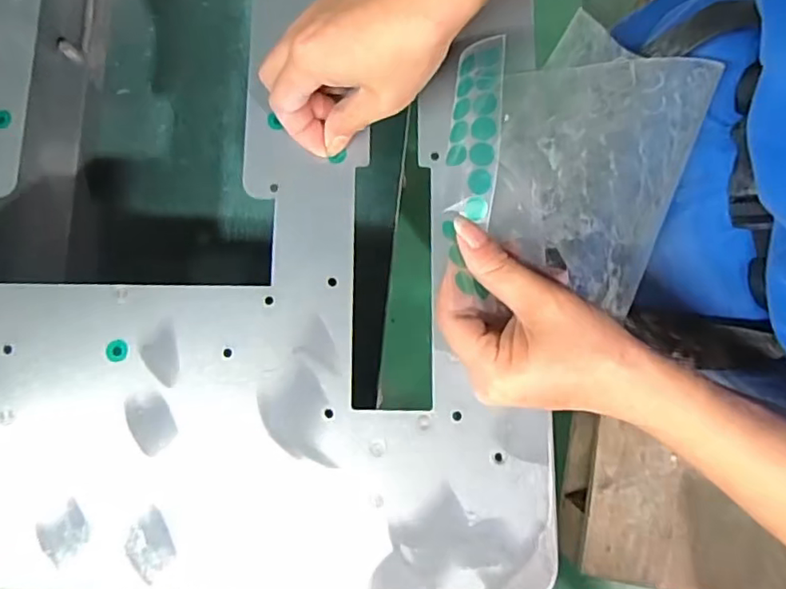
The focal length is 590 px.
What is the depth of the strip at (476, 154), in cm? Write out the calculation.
Opposite edges: (483, 38), (464, 293)
Physical size ≈ 12.3 cm
Apparent size = √((483 - 464)² + (293 - 38)²) = 256 px
Depth = focal length · physical size / apparent size = 590 · 12.3 / 256 = 28.3 cm
